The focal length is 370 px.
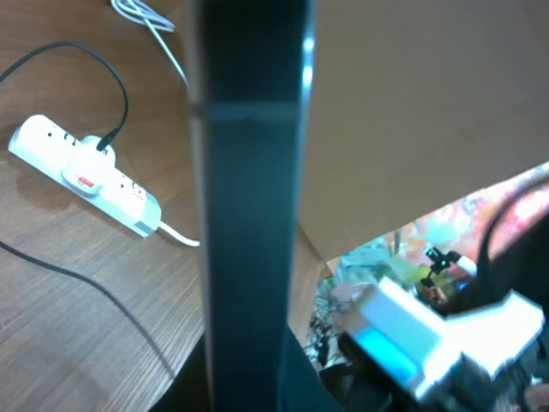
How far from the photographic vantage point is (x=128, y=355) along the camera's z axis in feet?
1.338

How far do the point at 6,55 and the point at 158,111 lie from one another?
27.5cm

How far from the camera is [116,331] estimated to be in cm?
40.8

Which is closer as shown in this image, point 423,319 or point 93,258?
point 423,319

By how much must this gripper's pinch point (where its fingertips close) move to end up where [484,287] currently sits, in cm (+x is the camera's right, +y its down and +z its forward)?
(12.8, 1.3, 12.5)

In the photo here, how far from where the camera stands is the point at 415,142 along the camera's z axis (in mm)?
895

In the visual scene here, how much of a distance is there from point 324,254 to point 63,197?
76.2cm

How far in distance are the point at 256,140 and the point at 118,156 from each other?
554 millimetres

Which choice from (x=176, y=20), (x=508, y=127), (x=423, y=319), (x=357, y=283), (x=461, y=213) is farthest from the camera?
(x=357, y=283)

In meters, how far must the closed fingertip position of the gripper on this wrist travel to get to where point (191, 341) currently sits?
0.446

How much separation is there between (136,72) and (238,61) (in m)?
0.739

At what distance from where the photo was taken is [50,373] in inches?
13.01

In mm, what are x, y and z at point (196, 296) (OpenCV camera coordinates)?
(-118, 137, 550)

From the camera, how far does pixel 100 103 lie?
0.562 metres

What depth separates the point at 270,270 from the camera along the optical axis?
0.172 ft

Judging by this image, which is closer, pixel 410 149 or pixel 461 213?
pixel 410 149

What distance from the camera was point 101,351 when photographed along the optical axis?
1.253 ft

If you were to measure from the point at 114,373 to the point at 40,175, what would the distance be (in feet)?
0.790

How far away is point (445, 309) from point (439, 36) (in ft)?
2.521

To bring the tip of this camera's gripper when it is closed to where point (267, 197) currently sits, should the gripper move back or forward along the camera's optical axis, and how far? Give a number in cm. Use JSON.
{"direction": "back", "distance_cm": 4.7}

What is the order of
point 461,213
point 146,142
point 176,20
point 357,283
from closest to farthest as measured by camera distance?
1. point 146,142
2. point 176,20
3. point 461,213
4. point 357,283

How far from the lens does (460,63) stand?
824mm

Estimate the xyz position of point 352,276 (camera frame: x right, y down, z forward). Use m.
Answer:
(0.548, 0.497, 2.660)

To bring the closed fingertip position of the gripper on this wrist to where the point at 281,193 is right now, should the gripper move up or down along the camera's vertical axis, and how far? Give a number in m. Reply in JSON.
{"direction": "up", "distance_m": 0.036}

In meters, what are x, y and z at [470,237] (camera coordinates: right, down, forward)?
(1.248, 0.201, 2.441)

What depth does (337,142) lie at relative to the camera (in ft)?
3.035

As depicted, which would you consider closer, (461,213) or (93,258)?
(93,258)
